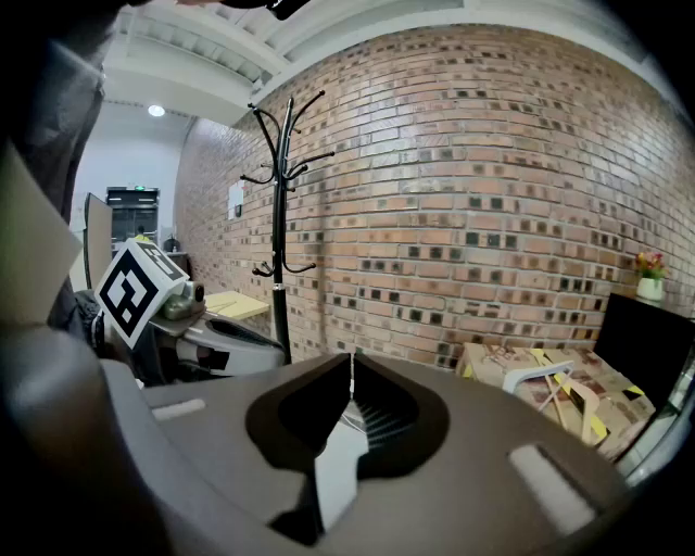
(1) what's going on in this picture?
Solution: a wide-angle view from a gripper in a room with a brick wall, a black coat stand, a patterned covered table and some flowers in a pot by a black screen or panel.
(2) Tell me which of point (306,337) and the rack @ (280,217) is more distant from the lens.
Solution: point (306,337)
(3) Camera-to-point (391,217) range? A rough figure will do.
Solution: 594 millimeters
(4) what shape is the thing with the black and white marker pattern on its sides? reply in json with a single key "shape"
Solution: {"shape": "cube"}
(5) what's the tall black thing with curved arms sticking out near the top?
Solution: a coat stand
